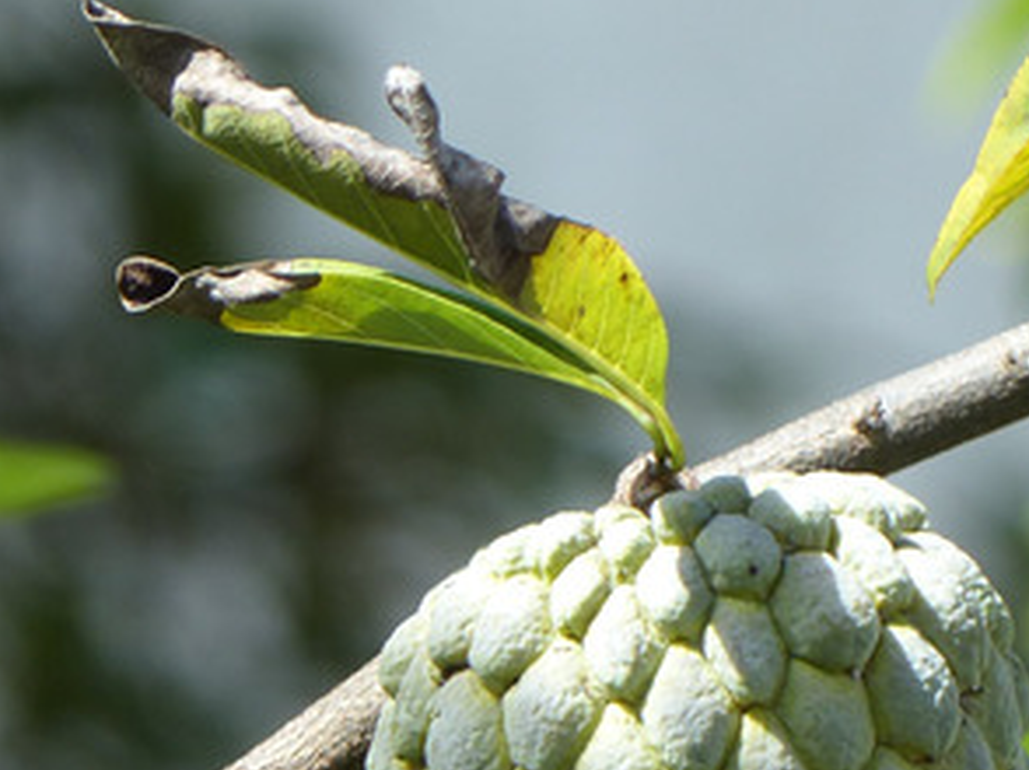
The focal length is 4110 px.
Prompt: Work out how far the dark green leaf near (x=386, y=323) is from the camera's viewpoint. (Unit: millimeters)
Response: 434 mm, roughly.

